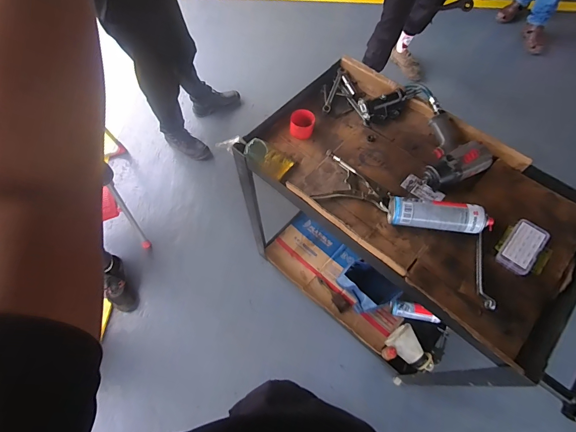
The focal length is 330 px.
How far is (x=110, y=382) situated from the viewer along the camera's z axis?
1.395 metres

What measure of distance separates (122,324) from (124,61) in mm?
1389

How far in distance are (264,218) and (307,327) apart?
1.767ft

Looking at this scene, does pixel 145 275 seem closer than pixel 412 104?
No

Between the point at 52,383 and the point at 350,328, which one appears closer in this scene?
the point at 52,383

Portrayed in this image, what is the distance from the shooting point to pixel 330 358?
1490mm

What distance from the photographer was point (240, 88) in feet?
7.359

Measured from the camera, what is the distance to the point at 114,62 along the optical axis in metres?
1.738

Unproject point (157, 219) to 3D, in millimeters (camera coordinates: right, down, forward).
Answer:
(-692, 20, 1742)

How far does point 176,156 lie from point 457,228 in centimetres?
163.2

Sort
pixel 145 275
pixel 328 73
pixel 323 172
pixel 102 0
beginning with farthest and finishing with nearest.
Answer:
pixel 145 275 → pixel 102 0 → pixel 328 73 → pixel 323 172

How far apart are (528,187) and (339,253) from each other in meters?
0.873

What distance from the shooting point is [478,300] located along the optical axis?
705mm

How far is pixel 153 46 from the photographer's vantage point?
55.62 inches

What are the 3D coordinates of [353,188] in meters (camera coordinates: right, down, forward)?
(0.163, -0.068, 0.818)

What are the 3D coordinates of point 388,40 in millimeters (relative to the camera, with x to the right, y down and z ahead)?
(530, -922, 1723)

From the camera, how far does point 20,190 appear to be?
0.201m

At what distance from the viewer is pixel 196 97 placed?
6.524ft

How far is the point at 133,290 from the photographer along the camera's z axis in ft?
5.164

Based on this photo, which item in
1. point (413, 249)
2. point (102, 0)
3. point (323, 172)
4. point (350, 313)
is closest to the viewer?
point (413, 249)

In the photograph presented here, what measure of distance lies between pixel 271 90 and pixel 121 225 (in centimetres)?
135.8

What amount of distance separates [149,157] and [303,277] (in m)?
1.170

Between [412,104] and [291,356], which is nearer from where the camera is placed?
[412,104]
